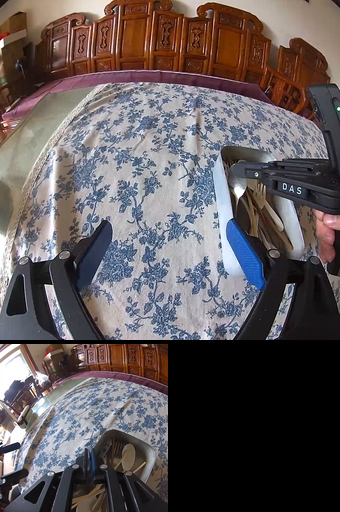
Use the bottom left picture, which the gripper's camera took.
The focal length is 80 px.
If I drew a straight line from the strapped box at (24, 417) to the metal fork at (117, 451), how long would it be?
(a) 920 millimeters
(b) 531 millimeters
(b) 531 millimeters
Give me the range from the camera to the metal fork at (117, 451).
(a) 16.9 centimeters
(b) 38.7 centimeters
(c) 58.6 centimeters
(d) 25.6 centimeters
(a) 16.9 centimeters
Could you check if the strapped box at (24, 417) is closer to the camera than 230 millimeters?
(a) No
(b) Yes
(a) No
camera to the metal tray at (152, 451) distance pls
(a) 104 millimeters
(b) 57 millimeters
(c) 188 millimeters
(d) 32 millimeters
(a) 104 millimeters
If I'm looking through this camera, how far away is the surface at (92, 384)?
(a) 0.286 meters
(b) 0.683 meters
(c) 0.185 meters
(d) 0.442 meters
(d) 0.442 meters
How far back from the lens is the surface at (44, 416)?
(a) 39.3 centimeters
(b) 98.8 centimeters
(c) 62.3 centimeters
(a) 39.3 centimeters
